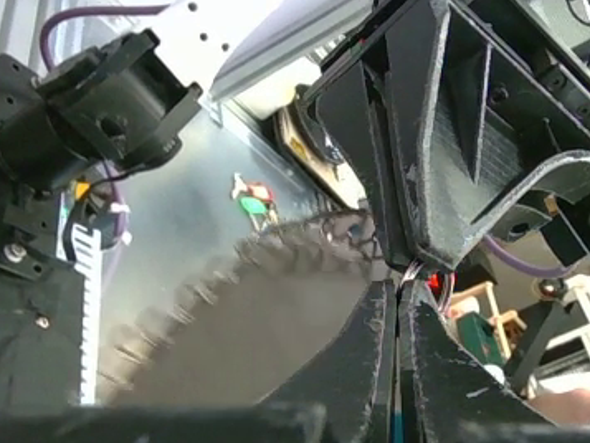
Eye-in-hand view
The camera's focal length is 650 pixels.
Q1. Which one is closer to the lens, the surface at 95,81 or the surface at 483,342, in this image?
A1. surface at 95,81

Q2. Does the gap between the lens and the surface at 551,169 exceed 30 centimeters?
A2. no

Q3. Work out how far the surface at 551,169 is from the surface at 95,81. In centimeters, please. Leave out the unit.
A3. 33.2

Q4. What's the camera's distance to the surface at 85,5? In centimeters, please. Leave out the unit.
A4. 72.1

Q5. What's the distance to the surface at 215,0 from the camera position? In centimeters, please. Leave out the unit.
A5. 47.9

Q6. Distance from camera: which is greater, the surface at 344,52 or the surface at 90,376?
A6. surface at 90,376

Q7. Please estimate how far the surface at 483,342 lies from the surface at 344,52. In centimeters, please. Leave out the unit.
A7. 253.7

